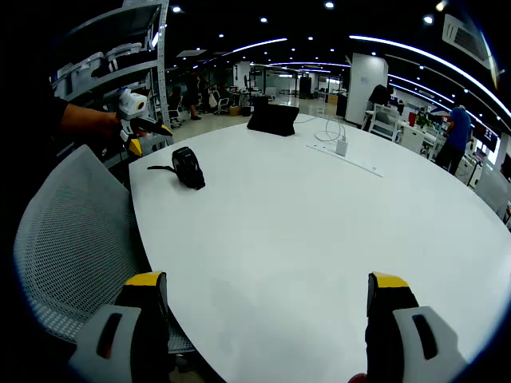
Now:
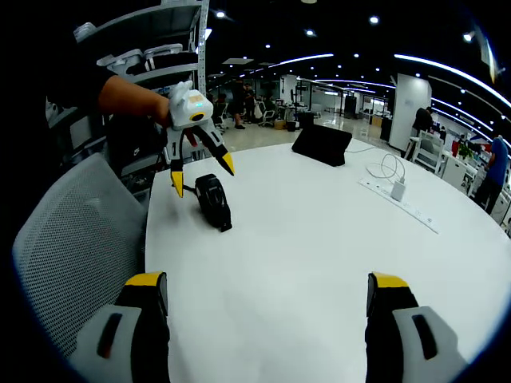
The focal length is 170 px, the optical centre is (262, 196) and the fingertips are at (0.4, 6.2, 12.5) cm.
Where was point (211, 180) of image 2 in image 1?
[186, 150]
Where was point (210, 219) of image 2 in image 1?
[187, 182]
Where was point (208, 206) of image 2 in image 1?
[185, 171]
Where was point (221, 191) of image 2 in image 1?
[194, 157]
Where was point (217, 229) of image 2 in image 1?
[193, 189]
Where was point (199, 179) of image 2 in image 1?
[175, 151]
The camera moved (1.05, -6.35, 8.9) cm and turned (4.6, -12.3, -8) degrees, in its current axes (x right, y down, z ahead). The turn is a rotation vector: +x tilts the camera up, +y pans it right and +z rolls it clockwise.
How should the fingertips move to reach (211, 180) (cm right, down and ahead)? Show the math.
Same point in image 1: (186, 150)
Lens distortion: too large to triangulate
Depth ~ 30.5 cm
Right of the camera ~ -9.3 cm
Down from the camera ~ -2.9 cm
From the fingertips = (right, down, depth) - fingertips = (-9.3, -2.9, 30.5) - (0.4, 6.2, 12.5) = (-9.7, -9.1, 18.0) cm
Would the fingertips close on that exact spot? no
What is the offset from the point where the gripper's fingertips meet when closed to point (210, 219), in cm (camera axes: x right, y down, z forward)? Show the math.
Same point in image 1: (187, 182)
Lens distortion: too large to triangulate
Depth ~ 31.6 cm
Right of the camera ~ -10.0 cm
Down from the camera ~ 4.6 cm
From the fingertips = (right, down, depth) - fingertips = (-10.0, 4.6, 31.6) - (0.4, 6.2, 12.5) = (-10.4, -1.6, 19.1) cm
Would the fingertips close on that exact spot? no
